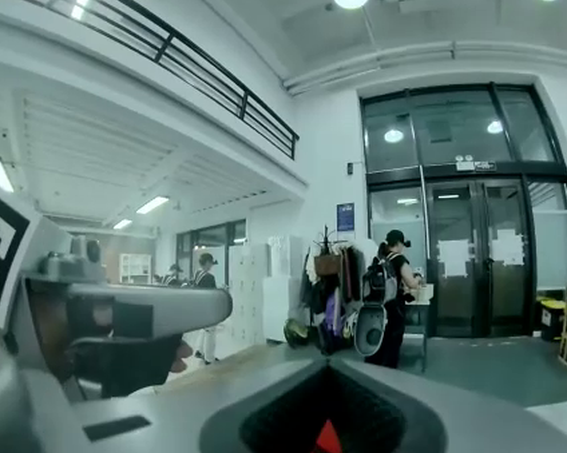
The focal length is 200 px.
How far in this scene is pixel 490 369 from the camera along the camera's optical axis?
1029 mm

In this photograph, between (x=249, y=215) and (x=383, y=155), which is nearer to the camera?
(x=383, y=155)

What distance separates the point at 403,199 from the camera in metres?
2.85

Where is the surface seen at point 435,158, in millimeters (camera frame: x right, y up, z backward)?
(2354, 1207, -2659)

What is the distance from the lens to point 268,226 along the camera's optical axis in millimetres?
3829

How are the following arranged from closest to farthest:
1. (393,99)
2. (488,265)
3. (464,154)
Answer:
(488,265) < (464,154) < (393,99)

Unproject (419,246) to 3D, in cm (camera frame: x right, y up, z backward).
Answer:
(200.4, -24.8, -256.4)

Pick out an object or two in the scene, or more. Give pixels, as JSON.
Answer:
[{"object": "glass doors", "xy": [467, 269]}]

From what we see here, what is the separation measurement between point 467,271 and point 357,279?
1.66 meters

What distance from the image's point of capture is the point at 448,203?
95.15 inches

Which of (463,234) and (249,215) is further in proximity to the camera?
(249,215)

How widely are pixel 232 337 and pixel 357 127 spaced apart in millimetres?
4311

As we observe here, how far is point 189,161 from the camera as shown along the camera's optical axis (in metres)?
2.44

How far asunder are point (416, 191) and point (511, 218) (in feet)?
5.05

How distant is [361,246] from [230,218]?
2.97 metres

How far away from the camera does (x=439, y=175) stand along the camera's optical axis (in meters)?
2.52

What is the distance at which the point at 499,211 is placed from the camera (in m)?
1.93

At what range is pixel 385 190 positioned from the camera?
119.94 inches
